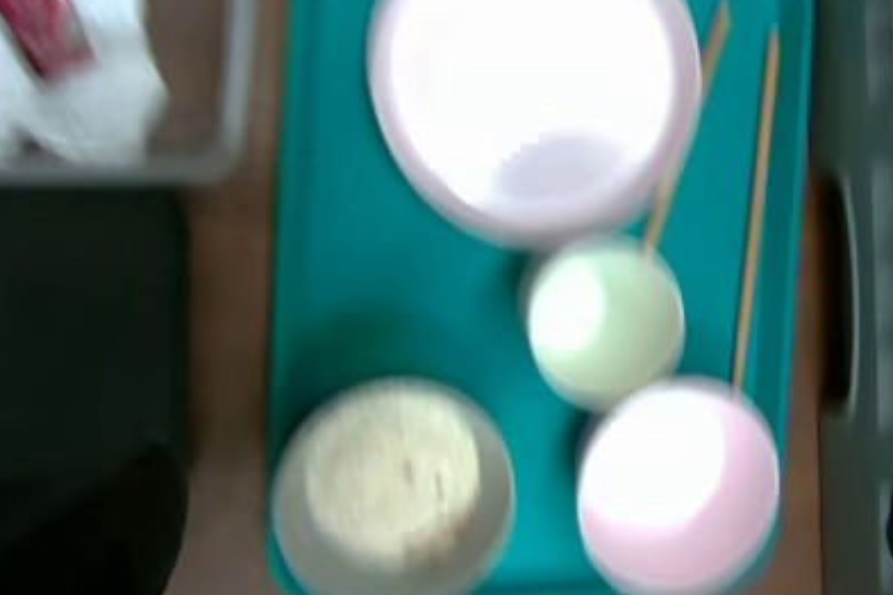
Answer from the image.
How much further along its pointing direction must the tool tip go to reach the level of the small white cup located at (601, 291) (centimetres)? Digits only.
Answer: 22.8
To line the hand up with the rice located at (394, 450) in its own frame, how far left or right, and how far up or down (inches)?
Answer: left by 3.2 / down by 8.7
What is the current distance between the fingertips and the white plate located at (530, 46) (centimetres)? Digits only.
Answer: 35.2
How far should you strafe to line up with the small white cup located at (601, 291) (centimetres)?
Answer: right by 2.8
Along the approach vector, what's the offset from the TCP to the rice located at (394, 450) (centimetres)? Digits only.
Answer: 23.4
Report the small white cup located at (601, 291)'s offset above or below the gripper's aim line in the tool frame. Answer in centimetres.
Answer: down by 11.4
